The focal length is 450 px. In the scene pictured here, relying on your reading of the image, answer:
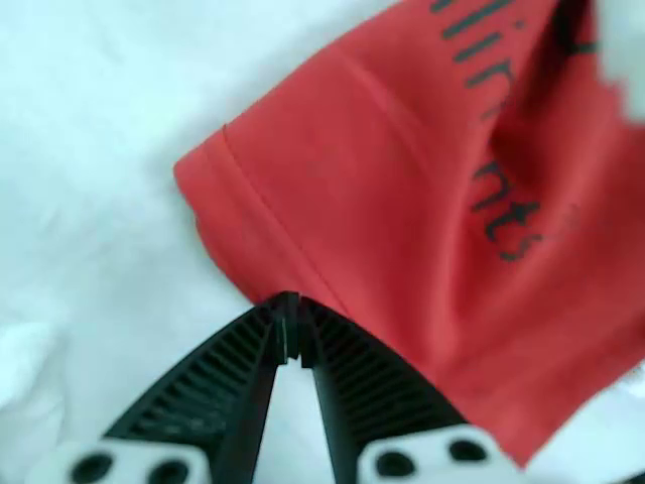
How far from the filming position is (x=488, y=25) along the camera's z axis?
0.12 metres

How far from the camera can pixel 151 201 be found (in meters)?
0.14

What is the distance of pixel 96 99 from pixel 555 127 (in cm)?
13.4

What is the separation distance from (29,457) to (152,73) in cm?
14.3

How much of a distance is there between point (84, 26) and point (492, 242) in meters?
0.14

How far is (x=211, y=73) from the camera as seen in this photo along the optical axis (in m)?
0.13

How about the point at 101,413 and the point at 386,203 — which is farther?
the point at 101,413

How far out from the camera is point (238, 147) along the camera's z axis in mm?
134

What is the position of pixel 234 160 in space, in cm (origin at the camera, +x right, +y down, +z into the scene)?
(-2.6, -2.4, 13.4)

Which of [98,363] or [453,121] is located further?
[98,363]

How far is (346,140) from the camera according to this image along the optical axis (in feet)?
0.44

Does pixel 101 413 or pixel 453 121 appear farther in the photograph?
pixel 101 413

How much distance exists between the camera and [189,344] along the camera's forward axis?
0.17 meters

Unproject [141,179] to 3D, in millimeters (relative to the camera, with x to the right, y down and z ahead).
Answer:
(-56, -19, 142)

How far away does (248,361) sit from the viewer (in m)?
0.10

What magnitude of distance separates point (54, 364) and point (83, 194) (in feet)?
0.23

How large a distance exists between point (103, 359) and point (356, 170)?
0.12 m

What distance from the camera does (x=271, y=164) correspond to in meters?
0.14

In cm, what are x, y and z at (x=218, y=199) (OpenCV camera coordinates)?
(-3.2, -1.3, 13.8)

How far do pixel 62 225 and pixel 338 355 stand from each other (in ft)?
0.33

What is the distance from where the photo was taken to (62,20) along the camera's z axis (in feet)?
0.41
